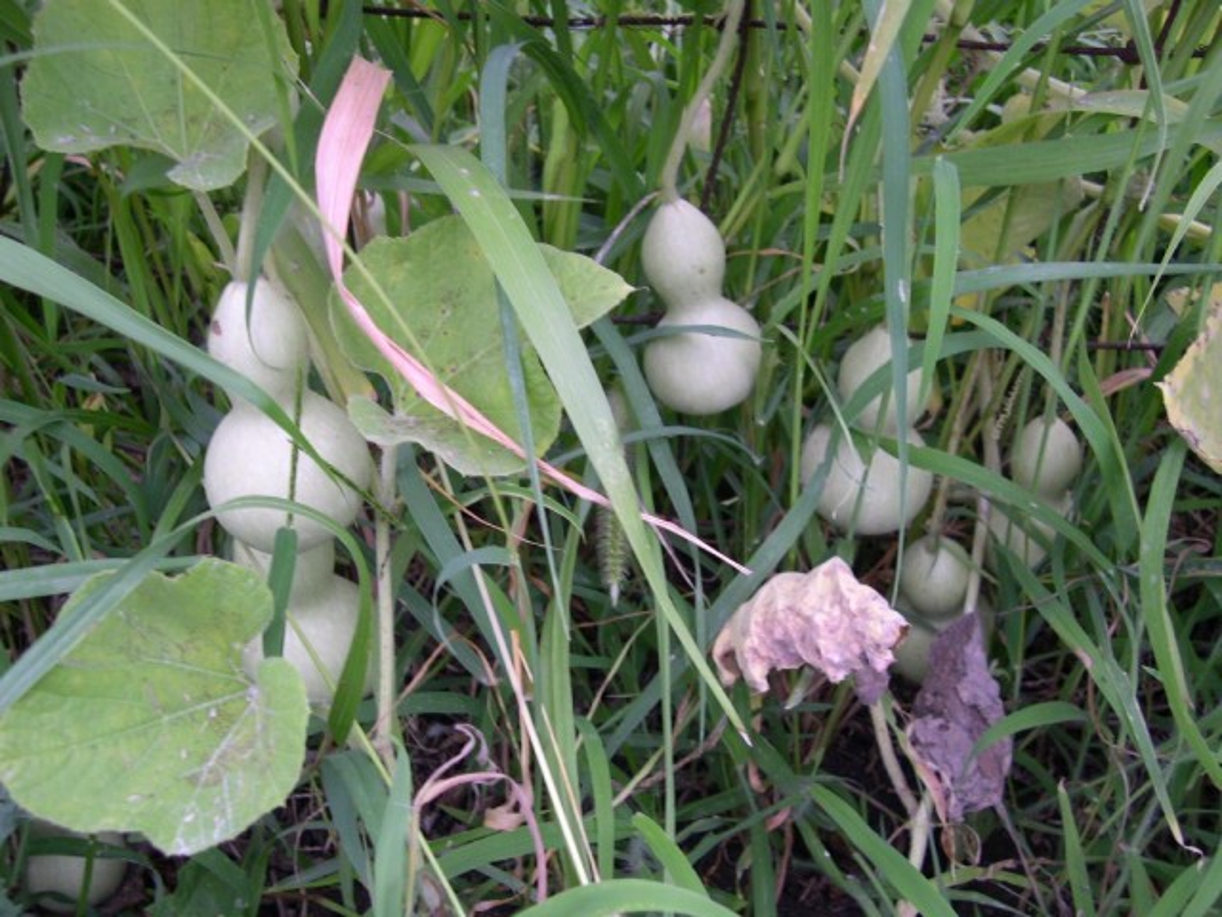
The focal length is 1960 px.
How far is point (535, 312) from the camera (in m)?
0.834
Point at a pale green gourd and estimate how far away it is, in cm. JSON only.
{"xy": [695, 304], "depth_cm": 108.7}
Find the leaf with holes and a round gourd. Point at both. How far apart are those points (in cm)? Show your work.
Leaf with holes: pixel (459, 342), depth ≈ 91.7 cm
Round gourd: pixel (272, 470), depth ≈ 90.4 cm
Offset across the image ≈ 10.4 cm
Depth offset = 91.7 - 90.4 = 1.3 cm
Straight-line distance = √(offset across the image² + depth offset²) = √(10.4² + 1.3²) = 10.5 cm
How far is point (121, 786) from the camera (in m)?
0.812
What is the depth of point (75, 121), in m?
0.906
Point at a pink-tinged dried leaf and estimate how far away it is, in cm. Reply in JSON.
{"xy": [335, 218], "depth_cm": 86.5}
